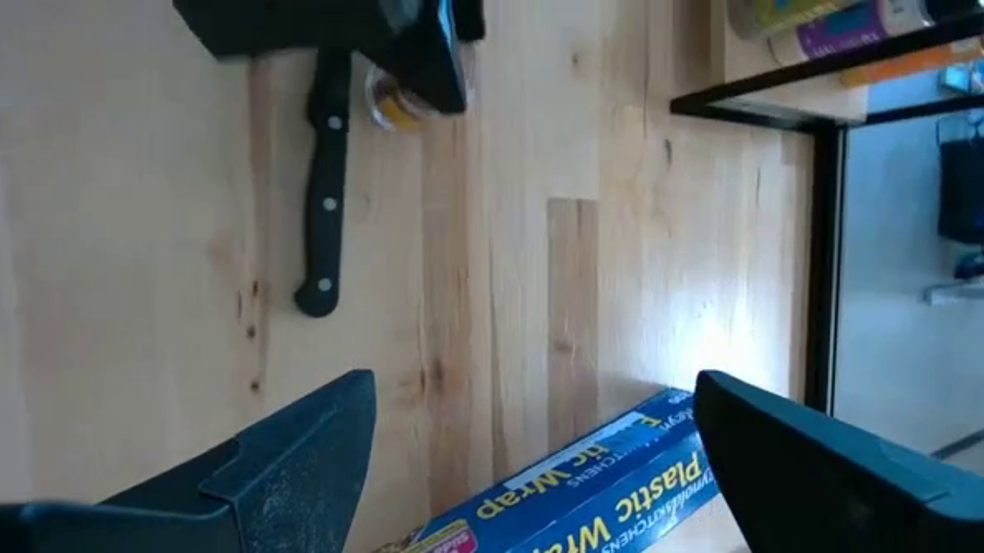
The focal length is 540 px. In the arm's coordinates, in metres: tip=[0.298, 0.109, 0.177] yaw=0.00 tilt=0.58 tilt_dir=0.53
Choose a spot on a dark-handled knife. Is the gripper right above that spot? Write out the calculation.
Dark-handled knife: at (317, 295)
Going straight down, the gripper lands at: (328, 311)
Gap right in the image ≈ -0.005 m
Gap up in the image ≈ 0.008 m
Image right, in the arm's axes = (cos(yaw), sin(yaw)) = (cos(0.00), sin(0.00)) = (1.000, 0.000)
Image up, in the arm's axes = (-sin(yaw), cos(yaw)) = (0.000, 1.000)
Move = gap right × image right + gap up × image up = -0.005 × (1.000, 0.000) + 0.008 × (0.000, 1.000) = (-0.005, 0.008) m
New position = tip + move = (0.298, 0.109) + (-0.005, 0.008) = (0.293, 0.117) m
Distance to move = √((-0.005)² + 0.008²) = 0.009 m
Lined up (within 0.02 m)? 0.009 < 0.02, so yes
